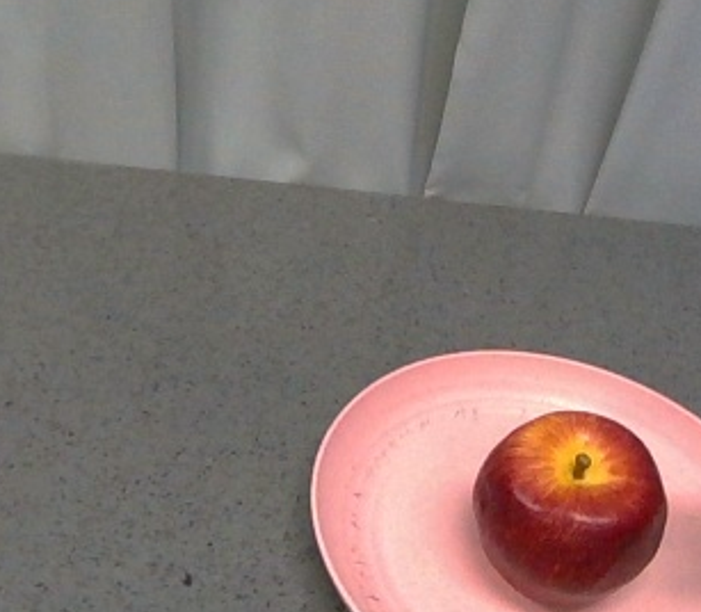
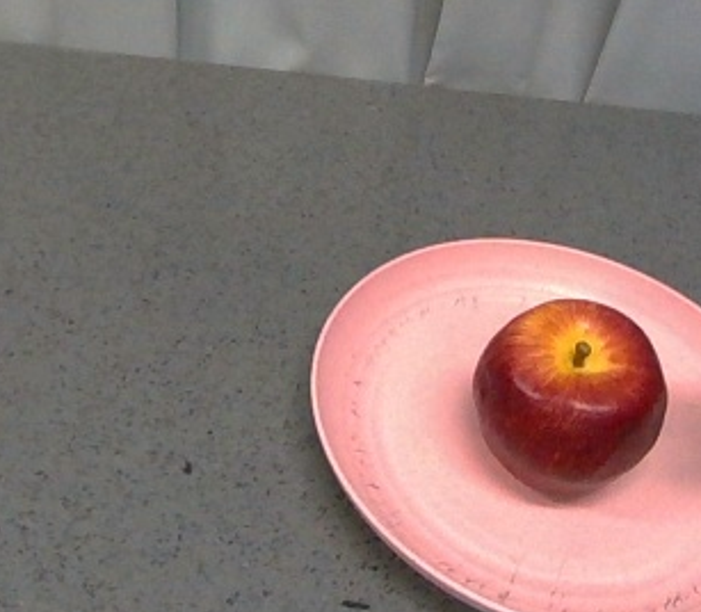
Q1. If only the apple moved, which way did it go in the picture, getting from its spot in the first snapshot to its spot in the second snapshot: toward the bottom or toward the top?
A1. toward the top

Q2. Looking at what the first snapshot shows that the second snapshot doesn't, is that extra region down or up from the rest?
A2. up

